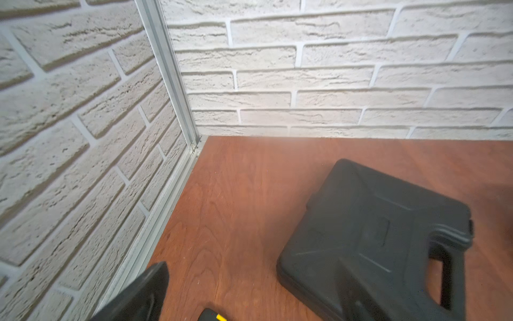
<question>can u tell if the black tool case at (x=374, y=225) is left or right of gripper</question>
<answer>right</answer>
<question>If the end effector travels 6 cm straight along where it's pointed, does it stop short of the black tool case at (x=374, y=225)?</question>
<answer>yes</answer>
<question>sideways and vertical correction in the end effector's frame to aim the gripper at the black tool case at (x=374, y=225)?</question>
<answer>right: 16.6 cm; down: 9.0 cm</answer>
